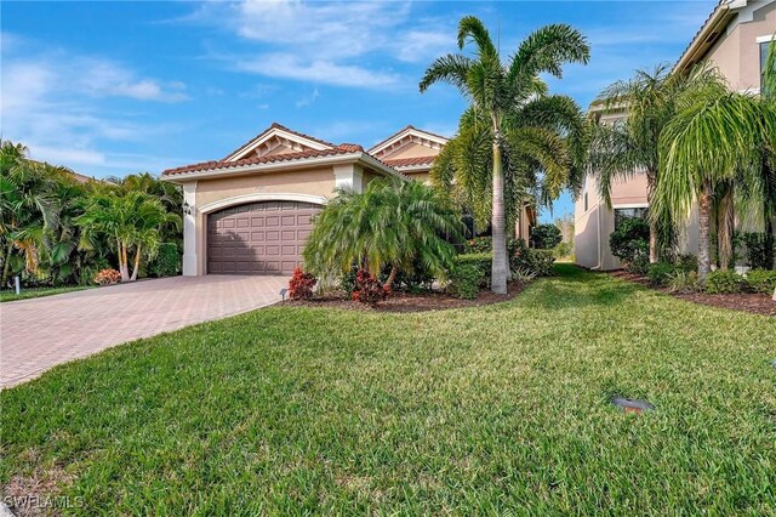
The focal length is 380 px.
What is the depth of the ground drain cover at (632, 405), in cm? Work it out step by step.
Edges: (610, 402), (653, 408)
True size: about 38.9 cm
Size in the image = sqrt((653 - 610)^2 + (408 - 402)^2) = 43 px
Distance = focal length * true size / size in the image = 380 * 38.9 / 43 = 343.8 cm
